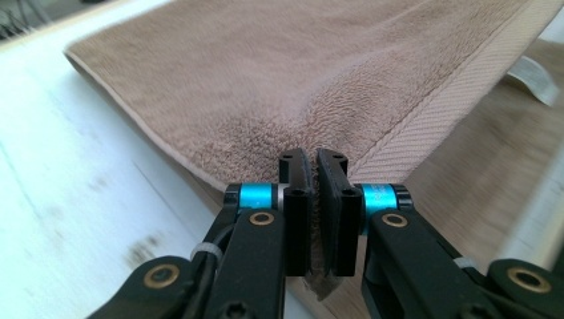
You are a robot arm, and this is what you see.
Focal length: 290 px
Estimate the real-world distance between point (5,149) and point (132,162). approx. 11.6 cm
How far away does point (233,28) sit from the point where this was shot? approx. 30.1 cm
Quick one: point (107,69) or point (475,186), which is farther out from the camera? point (107,69)
